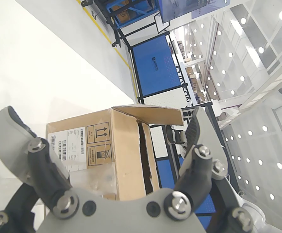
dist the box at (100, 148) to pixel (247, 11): 531 centimetres
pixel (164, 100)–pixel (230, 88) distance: 327 centimetres
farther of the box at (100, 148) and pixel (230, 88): pixel (230, 88)
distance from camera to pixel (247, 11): 379 centimetres
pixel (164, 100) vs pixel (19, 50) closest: pixel (19, 50)
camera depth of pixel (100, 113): 27 centimetres
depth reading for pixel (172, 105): 339 centimetres
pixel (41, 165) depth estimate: 7 centimetres
